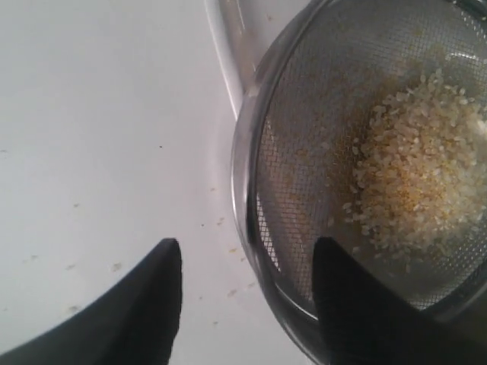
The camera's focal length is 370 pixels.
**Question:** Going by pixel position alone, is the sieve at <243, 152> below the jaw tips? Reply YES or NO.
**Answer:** NO.

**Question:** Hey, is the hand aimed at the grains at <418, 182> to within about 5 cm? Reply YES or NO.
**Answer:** NO.

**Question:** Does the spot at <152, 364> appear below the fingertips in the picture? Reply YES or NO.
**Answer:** YES.

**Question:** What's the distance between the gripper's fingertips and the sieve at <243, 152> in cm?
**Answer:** 8.7

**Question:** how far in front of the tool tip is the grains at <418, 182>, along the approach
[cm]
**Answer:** 8.4

